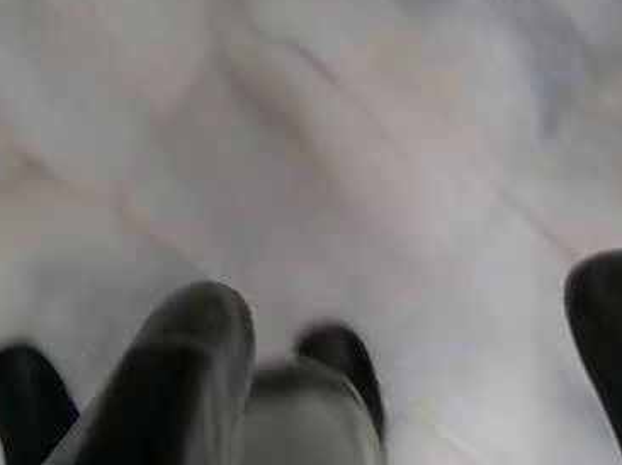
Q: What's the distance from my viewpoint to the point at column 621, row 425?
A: 8.7 cm.
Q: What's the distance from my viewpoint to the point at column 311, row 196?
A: 60.6 cm.
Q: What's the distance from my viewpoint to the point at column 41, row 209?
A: 60.9 cm.
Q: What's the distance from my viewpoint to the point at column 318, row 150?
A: 60.5 cm.
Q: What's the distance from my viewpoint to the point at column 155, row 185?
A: 60.8 cm.
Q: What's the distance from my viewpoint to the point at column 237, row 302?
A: 10.0 cm.
